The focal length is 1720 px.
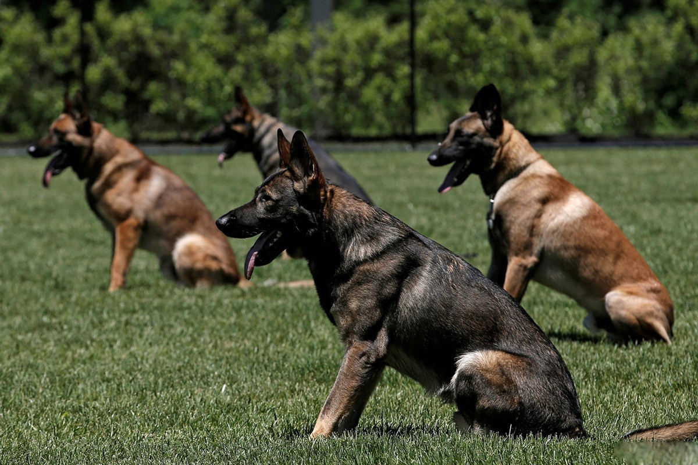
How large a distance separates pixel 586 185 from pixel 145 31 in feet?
69.9

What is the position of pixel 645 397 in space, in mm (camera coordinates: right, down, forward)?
(1642, 915, 9531)

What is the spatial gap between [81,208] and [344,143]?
1758 centimetres

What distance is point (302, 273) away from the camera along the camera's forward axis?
725 inches

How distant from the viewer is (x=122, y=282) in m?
16.7

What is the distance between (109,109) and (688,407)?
132 ft

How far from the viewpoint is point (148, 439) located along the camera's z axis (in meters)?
8.59

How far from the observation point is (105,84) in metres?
48.2

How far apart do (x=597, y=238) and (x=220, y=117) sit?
35.2 metres

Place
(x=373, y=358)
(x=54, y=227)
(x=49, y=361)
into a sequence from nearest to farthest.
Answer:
1. (x=373, y=358)
2. (x=49, y=361)
3. (x=54, y=227)

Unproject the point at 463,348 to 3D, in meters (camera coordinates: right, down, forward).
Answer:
(0.51, 0.52, 7.66)

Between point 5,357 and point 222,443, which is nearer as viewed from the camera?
point 222,443

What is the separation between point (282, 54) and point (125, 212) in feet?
95.7

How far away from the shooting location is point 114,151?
17234mm

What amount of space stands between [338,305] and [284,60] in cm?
3831

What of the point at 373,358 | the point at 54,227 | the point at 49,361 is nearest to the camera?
the point at 373,358

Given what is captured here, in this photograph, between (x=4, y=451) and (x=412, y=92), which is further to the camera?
(x=412, y=92)

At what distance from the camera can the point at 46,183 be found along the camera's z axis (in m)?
17.5

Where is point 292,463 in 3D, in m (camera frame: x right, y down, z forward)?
(-0.23, 0.95, 7.08)

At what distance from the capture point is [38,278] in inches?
711

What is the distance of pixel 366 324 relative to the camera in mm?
7730

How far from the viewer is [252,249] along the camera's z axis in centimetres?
808

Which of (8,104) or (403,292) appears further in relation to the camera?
(8,104)
